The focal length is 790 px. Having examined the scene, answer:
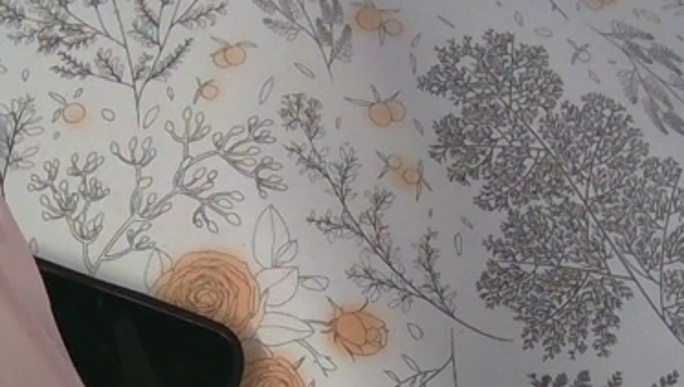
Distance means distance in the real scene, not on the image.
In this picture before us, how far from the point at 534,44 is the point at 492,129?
0.157 ft

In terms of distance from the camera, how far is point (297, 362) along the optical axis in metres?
0.277

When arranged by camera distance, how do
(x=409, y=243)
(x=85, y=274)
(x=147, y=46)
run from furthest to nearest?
1. (x=147, y=46)
2. (x=409, y=243)
3. (x=85, y=274)

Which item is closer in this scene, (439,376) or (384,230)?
(439,376)

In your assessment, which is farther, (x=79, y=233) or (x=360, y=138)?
(x=360, y=138)

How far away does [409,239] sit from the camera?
30.2 centimetres

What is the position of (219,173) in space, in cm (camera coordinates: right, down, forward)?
(-4.8, -0.8, 30.7)

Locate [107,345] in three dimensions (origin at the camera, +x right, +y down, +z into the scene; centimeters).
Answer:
(-8.1, 5.2, 26.3)

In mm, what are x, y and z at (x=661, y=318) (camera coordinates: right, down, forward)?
(119, 47, 297)

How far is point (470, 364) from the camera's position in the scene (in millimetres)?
282

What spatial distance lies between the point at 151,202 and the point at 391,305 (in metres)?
0.099

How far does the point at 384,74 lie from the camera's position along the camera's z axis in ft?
1.094

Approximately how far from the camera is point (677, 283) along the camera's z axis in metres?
0.303

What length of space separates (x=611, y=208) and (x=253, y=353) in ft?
0.496

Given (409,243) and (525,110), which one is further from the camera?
(525,110)

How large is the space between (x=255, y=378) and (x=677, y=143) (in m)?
0.197

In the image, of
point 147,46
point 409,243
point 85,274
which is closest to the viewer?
point 85,274

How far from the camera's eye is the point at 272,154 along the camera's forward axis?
0.313 m

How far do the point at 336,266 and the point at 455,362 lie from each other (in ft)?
0.182

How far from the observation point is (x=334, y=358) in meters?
0.279

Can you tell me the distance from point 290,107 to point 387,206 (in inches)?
2.28

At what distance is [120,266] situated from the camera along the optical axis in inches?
11.31

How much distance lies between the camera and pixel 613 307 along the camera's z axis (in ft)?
0.975
